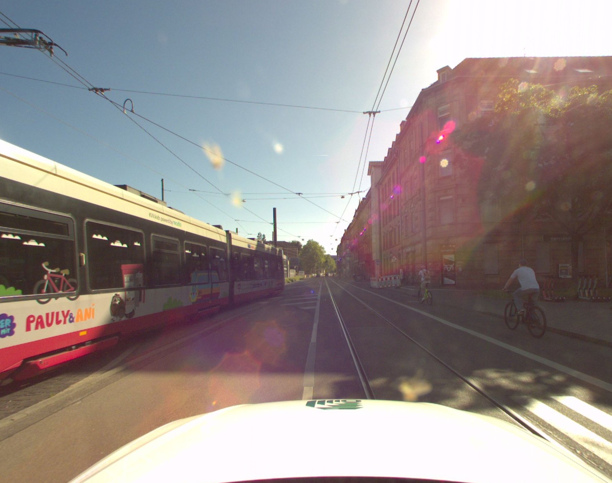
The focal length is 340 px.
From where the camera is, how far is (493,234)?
78.7ft

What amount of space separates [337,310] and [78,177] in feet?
31.6

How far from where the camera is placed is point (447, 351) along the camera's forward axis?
20.2 ft

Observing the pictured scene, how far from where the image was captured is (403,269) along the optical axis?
115ft

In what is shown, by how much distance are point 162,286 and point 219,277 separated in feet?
14.4

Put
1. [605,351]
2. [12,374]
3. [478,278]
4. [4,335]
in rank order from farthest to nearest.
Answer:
[478,278] → [605,351] → [12,374] → [4,335]

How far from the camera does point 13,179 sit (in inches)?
189

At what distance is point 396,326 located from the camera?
909 cm

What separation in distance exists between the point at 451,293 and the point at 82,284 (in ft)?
64.5

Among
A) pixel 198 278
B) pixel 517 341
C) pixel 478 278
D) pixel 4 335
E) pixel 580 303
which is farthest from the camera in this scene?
pixel 478 278

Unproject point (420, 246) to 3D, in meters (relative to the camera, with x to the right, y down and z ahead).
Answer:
(10.16, 0.47, 29.12)

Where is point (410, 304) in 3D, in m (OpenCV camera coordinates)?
(4.84, 2.89, 15.06)

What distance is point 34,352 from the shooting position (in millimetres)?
4799

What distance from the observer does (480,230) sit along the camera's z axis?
952 inches

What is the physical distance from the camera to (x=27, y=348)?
4.71 m

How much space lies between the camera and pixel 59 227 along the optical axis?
27.2 ft

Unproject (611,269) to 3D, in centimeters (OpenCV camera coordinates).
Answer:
(2285, 204, 2358)

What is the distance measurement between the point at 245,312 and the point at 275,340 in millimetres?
5813

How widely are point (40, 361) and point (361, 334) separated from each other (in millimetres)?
5972

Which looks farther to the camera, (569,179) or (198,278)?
(569,179)

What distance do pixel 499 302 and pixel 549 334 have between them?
315 inches

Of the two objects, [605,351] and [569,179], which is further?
[569,179]
